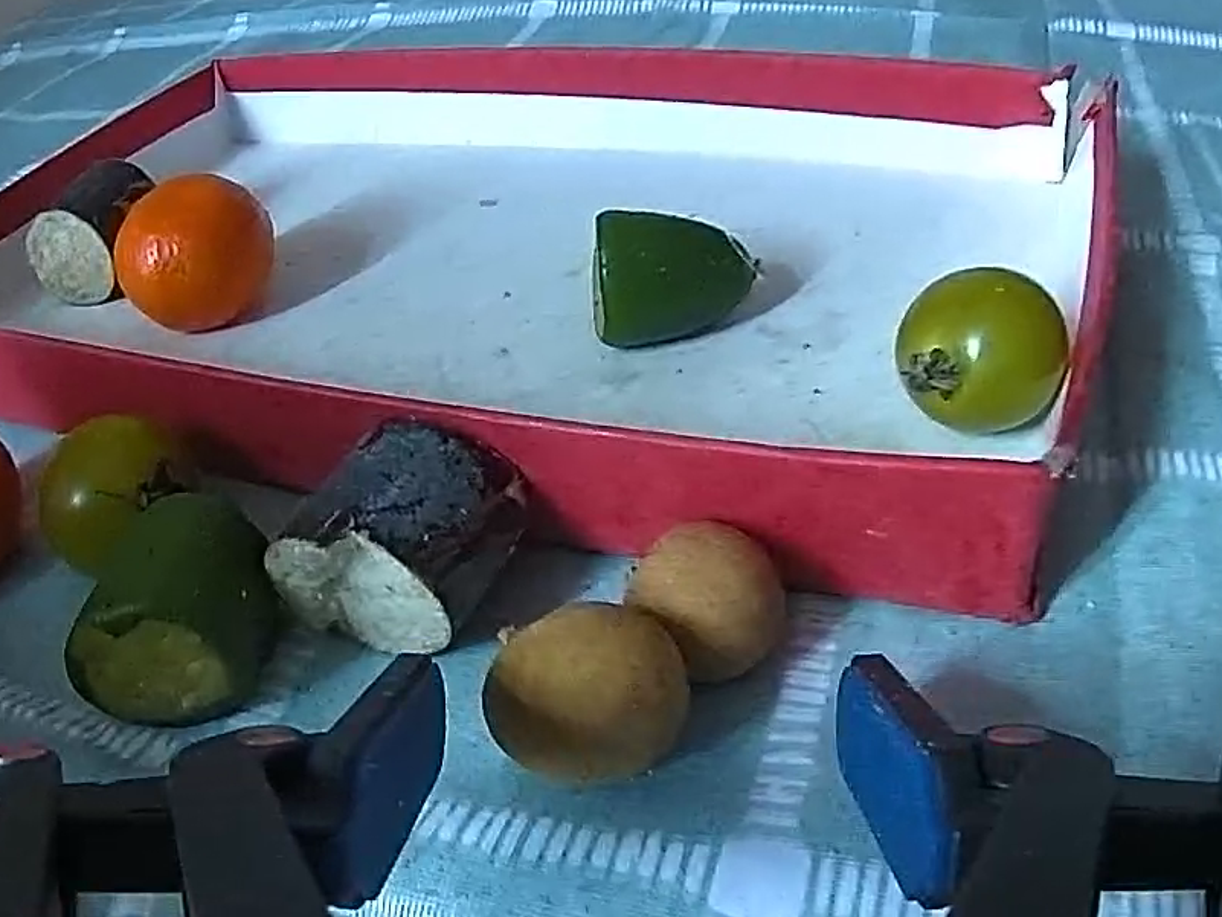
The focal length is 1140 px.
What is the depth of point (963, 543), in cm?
17.8
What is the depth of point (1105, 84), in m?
0.296
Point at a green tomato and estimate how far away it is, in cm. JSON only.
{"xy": [977, 337], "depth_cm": 21.0}
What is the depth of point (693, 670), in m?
0.177
